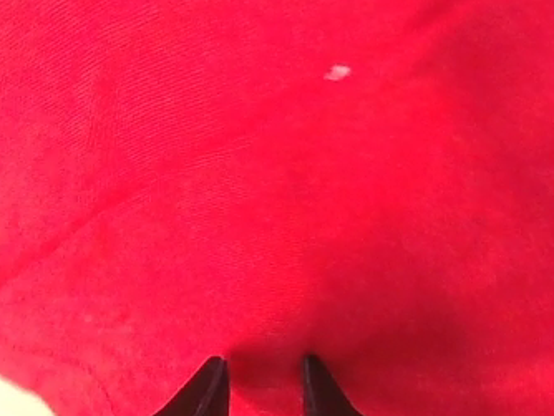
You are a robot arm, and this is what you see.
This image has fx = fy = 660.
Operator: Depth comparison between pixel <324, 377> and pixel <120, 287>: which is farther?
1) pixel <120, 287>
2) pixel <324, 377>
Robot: 1)
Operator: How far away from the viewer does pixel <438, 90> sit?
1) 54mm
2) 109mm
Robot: 2)
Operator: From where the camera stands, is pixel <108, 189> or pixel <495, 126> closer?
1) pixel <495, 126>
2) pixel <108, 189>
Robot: 1)
